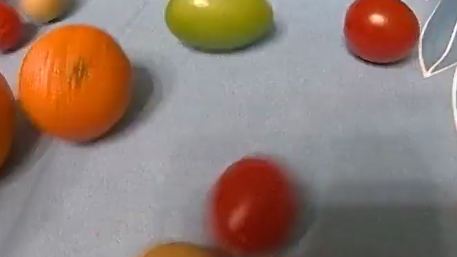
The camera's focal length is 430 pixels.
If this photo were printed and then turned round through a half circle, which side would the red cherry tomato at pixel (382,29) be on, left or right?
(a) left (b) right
(a)
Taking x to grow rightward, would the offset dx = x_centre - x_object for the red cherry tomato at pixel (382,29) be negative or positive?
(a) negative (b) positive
(a)
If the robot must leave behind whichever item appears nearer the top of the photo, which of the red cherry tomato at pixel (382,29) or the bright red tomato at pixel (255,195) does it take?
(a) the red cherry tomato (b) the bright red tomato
(b)
